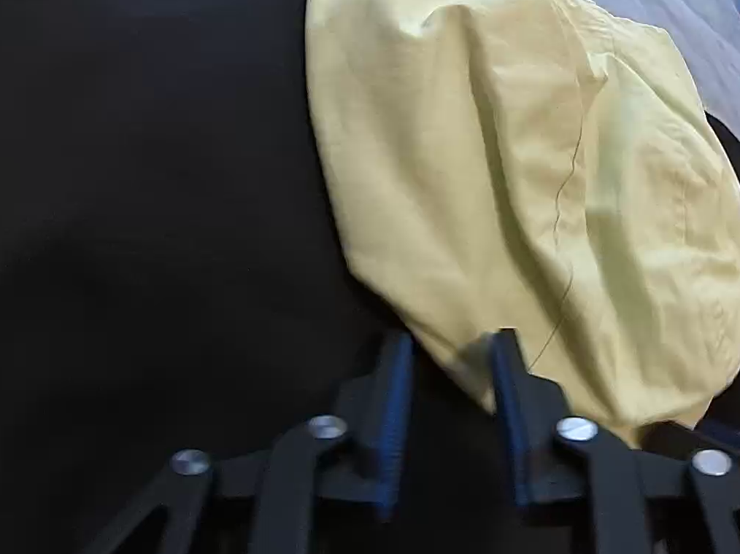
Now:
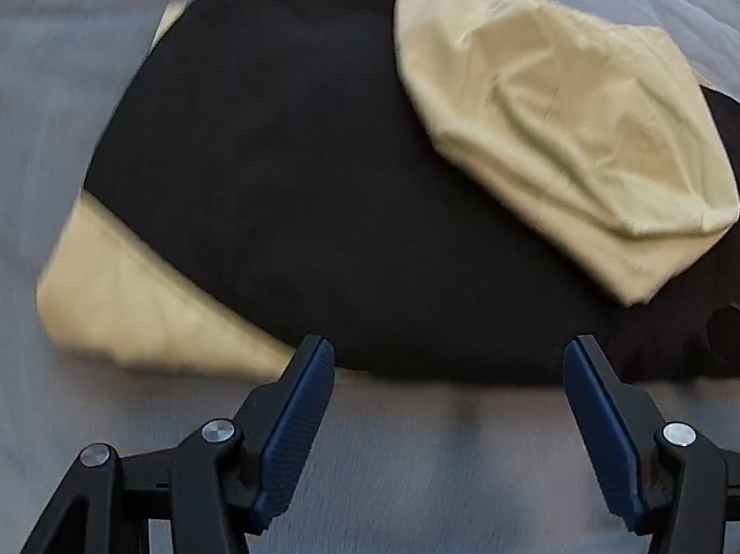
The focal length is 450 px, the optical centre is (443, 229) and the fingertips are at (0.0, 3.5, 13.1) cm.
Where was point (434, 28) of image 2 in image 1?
[377, 3]
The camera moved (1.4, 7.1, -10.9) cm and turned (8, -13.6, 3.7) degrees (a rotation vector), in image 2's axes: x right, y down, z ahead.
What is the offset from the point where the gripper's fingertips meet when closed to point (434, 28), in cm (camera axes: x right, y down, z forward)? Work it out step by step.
Same point in image 1: (377, 3)
Lens distortion: too large to triangulate
Estimated depth ≈ 25.3 cm
Right of the camera ≈ -0.5 cm
Down from the camera ≈ -12.2 cm
Offset = (right, down, depth) - fingertips = (-0.5, -12.2, 25.3) - (0.0, 3.5, 13.1) = (-0.5, -15.7, 12.2) cm
Would the fingertips close on that exact spot? no
